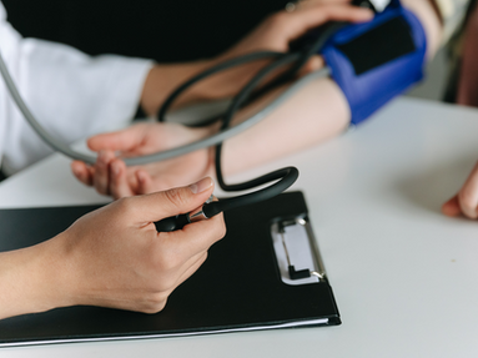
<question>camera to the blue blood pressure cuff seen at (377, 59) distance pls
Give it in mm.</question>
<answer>887 millimeters.</answer>
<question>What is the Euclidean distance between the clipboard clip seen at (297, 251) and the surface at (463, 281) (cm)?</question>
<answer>13.1 centimeters.</answer>
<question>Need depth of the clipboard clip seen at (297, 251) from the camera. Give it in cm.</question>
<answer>66.9 centimeters.</answer>
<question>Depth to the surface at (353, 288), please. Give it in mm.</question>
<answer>644 millimeters.</answer>
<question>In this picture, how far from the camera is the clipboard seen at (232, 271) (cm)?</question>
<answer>64.6 centimeters.</answer>
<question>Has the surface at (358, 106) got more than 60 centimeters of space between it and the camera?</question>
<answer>Yes.</answer>
